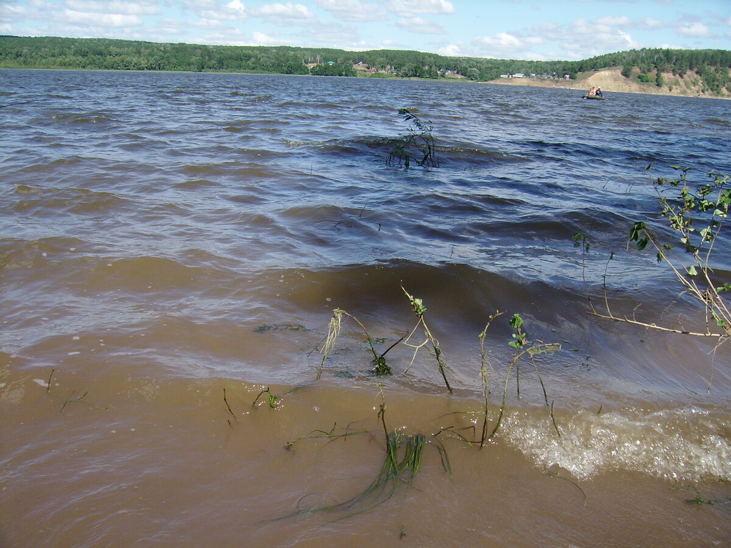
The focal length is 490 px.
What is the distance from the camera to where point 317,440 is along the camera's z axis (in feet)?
8.39

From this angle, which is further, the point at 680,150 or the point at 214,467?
the point at 680,150

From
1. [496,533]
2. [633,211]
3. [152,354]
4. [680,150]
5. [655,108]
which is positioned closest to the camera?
[496,533]

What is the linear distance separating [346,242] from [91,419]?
11.3 ft

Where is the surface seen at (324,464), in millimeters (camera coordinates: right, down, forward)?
(-199, 934, 2398)

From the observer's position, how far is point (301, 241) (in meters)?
5.55

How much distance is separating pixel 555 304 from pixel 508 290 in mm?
423

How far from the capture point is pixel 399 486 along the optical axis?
2.27 meters

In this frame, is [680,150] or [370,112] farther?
[370,112]

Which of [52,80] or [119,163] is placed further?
[52,80]

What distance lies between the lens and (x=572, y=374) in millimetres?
3283

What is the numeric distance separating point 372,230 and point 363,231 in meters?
0.11

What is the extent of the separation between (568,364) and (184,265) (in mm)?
3414

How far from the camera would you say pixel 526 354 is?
346 centimetres

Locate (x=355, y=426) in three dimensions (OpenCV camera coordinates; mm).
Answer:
(-55, 837, 2682)

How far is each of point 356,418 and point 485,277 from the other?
2.43 meters

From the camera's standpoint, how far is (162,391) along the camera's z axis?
2.88 m

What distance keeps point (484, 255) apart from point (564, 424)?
2824 millimetres

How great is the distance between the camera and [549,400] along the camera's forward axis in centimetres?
295

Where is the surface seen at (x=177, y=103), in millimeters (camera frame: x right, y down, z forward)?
(-8113, -7377, 21109)

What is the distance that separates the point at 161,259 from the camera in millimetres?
4652

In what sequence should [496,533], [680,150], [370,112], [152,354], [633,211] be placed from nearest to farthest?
[496,533] < [152,354] < [633,211] < [680,150] < [370,112]

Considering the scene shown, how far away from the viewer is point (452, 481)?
2.32m
